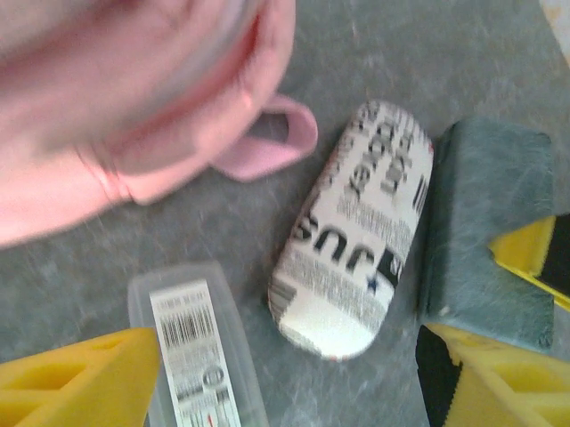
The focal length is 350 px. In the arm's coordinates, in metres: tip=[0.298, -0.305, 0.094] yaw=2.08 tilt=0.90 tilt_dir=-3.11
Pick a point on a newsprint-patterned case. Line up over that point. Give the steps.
Newsprint-patterned case: at (356, 231)
Spot straight below the gripper: (213, 339)
Error right in the picture ≈ 0.066 m
Error up in the picture ≈ 0.050 m
Picture right, in the arm's axes = (cos(yaw), sin(yaw)) = (cos(2.08), sin(2.08)) = (-0.487, 0.873)
Picture up, in the arm's axes = (-sin(yaw), cos(yaw)) = (-0.873, -0.487)
Move = error right · picture right + error up · picture up = 0.066 · (-0.487, 0.873) + 0.050 · (-0.873, -0.487) = (-0.076, 0.033) m
New position = tip + move = (0.298, -0.305) + (-0.076, 0.033) = (0.222, -0.272) m
Length of the move = √((-0.076)² + 0.033²) = 0.083 m
Lined up already (within 0.02 m)? 0.083 ≥ 0.02, so no
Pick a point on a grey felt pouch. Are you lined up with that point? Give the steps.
Grey felt pouch: at (485, 222)
Spot straight below the gripper: (213, 339)
Error right in the picture ≈ 0.170 m
Error up in the picture ≈ 0.067 m
Picture right, in the arm's axes = (cos(yaw), sin(yaw)) = (cos(2.08), sin(2.08)) = (-0.487, 0.873)
Picture up, in the arm's axes = (-sin(yaw), cos(yaw)) = (-0.873, -0.487)
Move = error right · picture right + error up · picture up = 0.170 · (-0.487, 0.873) + 0.067 · (-0.873, -0.487) = (-0.141, 0.116) m
New position = tip + move = (0.298, -0.305) + (-0.141, 0.116) = (0.157, -0.189) m
Length of the move = √((-0.141)² + 0.116²) = 0.183 m
Lined up (within 0.02 m)? 0.183 ≥ 0.02, so no
